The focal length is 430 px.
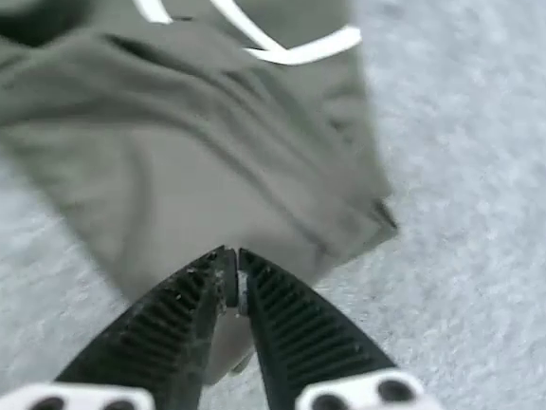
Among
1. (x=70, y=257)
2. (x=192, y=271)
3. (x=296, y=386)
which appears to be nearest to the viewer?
(x=296, y=386)

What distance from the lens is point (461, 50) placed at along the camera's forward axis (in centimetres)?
18.5

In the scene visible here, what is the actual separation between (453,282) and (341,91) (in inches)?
5.44

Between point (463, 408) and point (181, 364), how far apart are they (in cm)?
28.4

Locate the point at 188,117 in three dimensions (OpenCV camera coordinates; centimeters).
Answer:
(-3.3, -3.4, 16.4)

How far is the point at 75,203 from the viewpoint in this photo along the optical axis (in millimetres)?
166

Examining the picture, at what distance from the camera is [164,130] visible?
16.4 cm

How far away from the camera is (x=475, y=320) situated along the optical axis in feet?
0.878

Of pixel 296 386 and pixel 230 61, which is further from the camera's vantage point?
pixel 230 61

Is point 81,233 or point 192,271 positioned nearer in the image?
point 192,271

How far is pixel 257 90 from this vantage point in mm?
164

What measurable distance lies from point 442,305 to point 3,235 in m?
0.224

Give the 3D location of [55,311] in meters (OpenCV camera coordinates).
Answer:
(-0.091, 0.045, 0.182)

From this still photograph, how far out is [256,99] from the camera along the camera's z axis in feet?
0.541

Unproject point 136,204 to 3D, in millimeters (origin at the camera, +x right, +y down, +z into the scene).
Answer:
(-54, 0, 170)

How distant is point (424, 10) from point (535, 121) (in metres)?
0.087

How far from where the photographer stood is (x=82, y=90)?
0.151 meters

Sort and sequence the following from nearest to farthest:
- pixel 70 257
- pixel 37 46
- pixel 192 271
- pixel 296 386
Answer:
pixel 296 386
pixel 192 271
pixel 37 46
pixel 70 257

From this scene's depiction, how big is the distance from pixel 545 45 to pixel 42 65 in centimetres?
21.1

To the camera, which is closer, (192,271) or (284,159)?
(192,271)

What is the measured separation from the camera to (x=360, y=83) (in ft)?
0.582

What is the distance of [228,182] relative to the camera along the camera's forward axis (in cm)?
17.4
